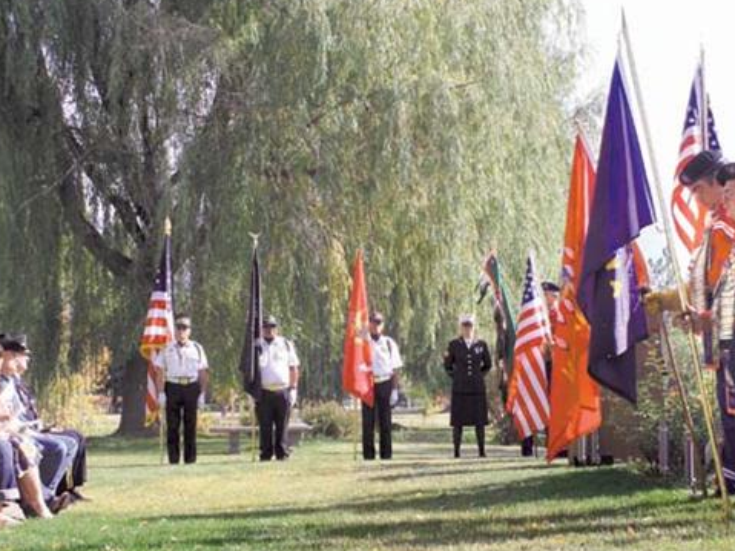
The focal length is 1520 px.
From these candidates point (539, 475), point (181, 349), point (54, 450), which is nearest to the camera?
point (54, 450)

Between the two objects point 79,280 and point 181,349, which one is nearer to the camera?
point 181,349

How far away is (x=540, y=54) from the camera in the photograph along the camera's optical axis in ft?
74.8

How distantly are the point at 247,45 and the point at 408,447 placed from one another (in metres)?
6.10

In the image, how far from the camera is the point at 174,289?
2184 cm

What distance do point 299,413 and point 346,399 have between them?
8.54 feet

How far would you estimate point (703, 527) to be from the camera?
319 inches

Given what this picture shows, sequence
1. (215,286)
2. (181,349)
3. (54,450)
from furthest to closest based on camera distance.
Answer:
(215,286), (181,349), (54,450)

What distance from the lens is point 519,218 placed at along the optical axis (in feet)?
72.9

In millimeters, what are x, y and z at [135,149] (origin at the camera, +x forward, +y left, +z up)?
(21805, 3334, 1811)

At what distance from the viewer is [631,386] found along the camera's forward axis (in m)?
8.88

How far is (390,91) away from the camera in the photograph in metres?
20.6

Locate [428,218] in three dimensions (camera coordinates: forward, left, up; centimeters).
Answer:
(2105, -84, 78)

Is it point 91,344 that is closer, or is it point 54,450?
point 54,450

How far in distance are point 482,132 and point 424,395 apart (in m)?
12.3

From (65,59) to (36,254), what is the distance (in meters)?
2.77

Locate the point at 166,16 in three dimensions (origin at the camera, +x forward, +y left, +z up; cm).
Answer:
(2119, 281, 363)

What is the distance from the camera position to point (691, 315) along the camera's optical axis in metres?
8.50

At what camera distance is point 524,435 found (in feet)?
48.9

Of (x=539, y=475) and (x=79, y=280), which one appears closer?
(x=539, y=475)

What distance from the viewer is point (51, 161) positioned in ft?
70.7

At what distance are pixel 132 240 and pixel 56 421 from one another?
138 inches

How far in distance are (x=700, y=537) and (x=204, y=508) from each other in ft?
13.7
